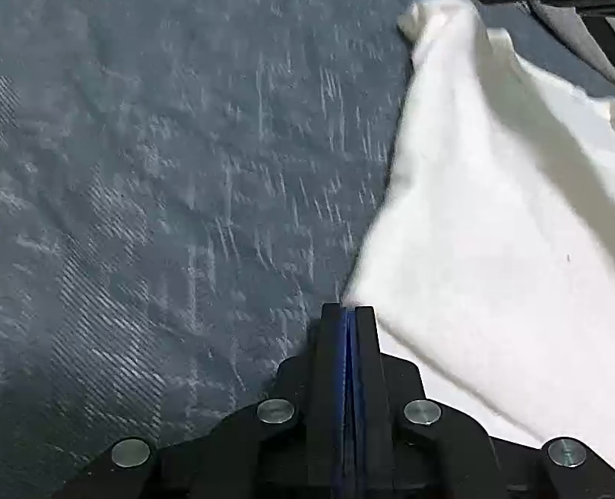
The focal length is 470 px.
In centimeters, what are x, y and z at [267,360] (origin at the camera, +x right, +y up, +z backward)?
(-1.1, -3.0, -12.2)

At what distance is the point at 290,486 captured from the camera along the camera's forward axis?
0.237 ft

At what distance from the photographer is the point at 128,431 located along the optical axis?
9.7 centimetres

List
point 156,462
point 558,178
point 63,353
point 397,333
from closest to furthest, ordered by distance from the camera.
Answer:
point 156,462 < point 63,353 < point 397,333 < point 558,178

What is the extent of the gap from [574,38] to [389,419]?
599 mm

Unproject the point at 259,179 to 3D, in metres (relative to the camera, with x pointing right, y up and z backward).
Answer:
(-0.016, 0.023, -0.155)

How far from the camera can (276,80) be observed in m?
0.188

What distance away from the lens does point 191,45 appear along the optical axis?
177 millimetres

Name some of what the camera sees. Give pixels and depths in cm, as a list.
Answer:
- blue bedspread (39, 131): 12.4 cm
- white T-shirt (534, 245): 19.5 cm

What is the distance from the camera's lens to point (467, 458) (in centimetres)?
7.2

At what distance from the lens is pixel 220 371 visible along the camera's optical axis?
0.115 m

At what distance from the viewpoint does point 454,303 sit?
0.515 ft

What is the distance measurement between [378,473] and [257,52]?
178 millimetres

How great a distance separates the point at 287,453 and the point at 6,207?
0.312 ft

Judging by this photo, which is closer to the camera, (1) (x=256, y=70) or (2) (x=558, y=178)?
(1) (x=256, y=70)

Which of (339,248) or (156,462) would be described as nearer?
(156,462)

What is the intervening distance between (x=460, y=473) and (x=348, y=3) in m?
0.271

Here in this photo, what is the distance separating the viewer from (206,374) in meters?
0.113
